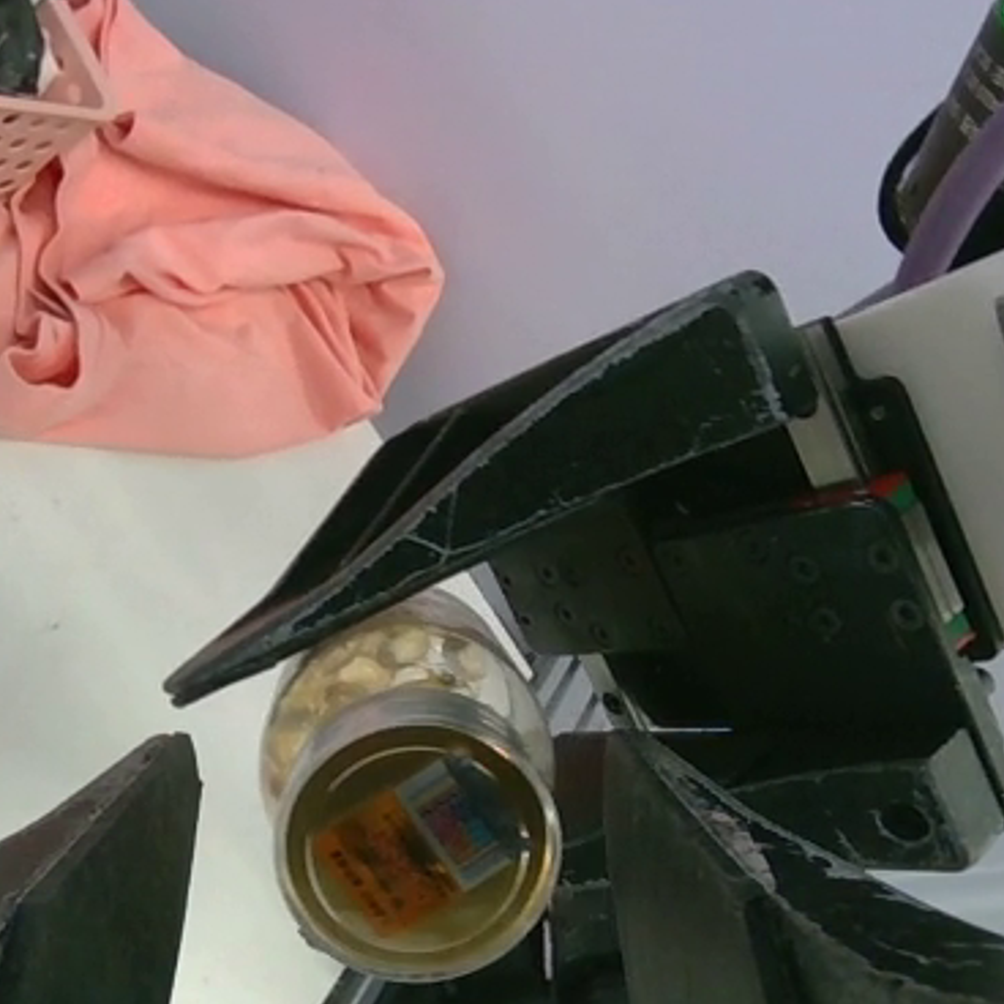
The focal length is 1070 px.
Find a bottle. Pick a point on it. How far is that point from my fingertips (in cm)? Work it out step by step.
Where the fingertips would meet: pixel (395, 752), depth ≈ 14.9 cm
Bottle: pixel (405, 737), depth ≈ 14.4 cm
Forward = object depth - fingertip depth = 14.4 - 14.9 = -0.5 cm
Right of the fingertips ≈ 0.1 cm
Down from the fingertips ≈ -0.3 cm
Total distance = √(forward² + right² + down²) = √((-0.5)² + 0.1² + (-0.3)²) = 0.6 cm
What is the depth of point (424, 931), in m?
0.149
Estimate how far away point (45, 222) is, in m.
0.505
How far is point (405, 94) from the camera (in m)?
0.672
